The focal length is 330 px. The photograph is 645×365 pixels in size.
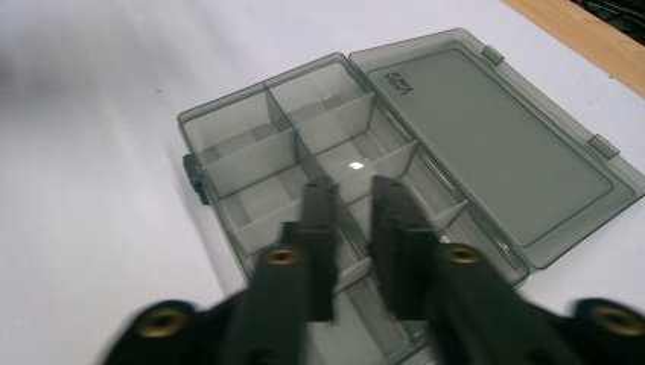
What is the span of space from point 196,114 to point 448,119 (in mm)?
194

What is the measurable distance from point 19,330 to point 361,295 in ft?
0.669

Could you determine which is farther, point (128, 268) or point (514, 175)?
point (514, 175)

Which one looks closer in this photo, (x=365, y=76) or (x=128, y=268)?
(x=128, y=268)

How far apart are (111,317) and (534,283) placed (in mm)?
262

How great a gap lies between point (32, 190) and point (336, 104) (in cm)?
23.9

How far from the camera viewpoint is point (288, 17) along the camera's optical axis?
0.339m

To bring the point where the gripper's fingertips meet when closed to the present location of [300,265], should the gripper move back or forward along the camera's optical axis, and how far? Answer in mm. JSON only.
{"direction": "back", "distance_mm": 48}

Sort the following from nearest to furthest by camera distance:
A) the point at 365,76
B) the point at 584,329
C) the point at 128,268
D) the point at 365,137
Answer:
the point at 584,329 < the point at 128,268 < the point at 365,76 < the point at 365,137

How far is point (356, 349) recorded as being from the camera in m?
0.189

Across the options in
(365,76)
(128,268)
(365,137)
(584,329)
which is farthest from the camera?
(365,137)

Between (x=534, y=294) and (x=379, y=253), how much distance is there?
0.578 feet

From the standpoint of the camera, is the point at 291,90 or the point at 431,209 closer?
the point at 431,209

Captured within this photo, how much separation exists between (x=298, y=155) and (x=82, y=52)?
24.8cm

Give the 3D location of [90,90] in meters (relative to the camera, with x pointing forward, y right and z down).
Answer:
(0.290, -0.204, -0.081)

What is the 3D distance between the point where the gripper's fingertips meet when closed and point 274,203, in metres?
0.130

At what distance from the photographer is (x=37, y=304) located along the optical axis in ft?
0.661

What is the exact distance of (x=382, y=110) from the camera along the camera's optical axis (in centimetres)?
23.2

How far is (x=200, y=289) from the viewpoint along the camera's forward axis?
206mm

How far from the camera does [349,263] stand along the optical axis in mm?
212

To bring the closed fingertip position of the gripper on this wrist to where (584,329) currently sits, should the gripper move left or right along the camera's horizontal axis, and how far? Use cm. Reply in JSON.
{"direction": "right", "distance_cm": 3.5}

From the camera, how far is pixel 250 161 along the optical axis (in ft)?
0.722

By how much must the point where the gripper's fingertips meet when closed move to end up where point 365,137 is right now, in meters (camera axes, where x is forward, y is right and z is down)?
(0.149, 0.026, -0.042)

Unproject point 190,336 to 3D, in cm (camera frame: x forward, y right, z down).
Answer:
(5.3, -2.1, 2.5)

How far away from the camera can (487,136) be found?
0.862 ft

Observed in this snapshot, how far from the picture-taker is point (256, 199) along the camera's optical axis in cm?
23.6

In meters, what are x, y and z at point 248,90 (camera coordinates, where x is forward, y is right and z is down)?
(0.234, -0.052, -0.065)
